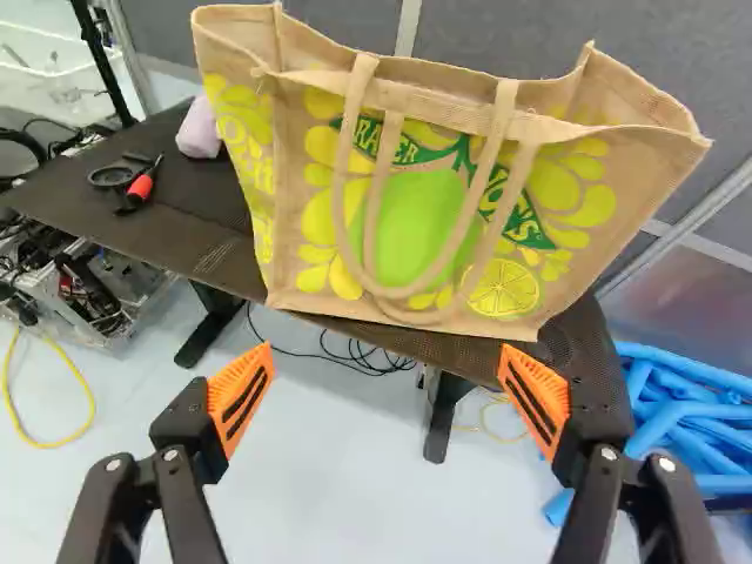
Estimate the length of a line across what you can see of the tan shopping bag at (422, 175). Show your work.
Real size: about 48.4 cm
Edge pixels: (229, 153), (661, 204)
Apparent size = sqrt((661 - 229)^2 + (204 - 153)^2) = 435 px
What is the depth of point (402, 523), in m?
0.814
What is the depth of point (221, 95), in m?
0.309
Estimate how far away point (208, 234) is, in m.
0.493
